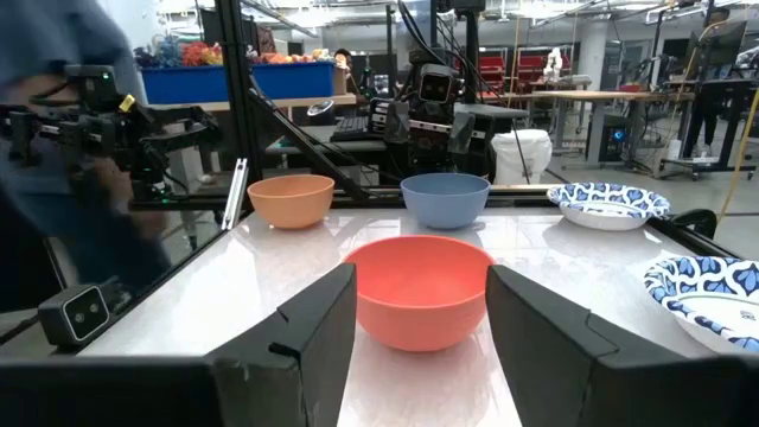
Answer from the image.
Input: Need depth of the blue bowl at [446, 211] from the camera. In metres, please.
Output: It's about 0.606 metres away.
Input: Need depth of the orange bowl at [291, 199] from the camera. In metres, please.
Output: It's about 0.625 metres away.
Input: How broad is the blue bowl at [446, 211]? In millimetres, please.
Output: About 129 millimetres.
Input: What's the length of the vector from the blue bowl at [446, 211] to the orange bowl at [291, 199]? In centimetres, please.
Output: They're about 25.1 centimetres apart.
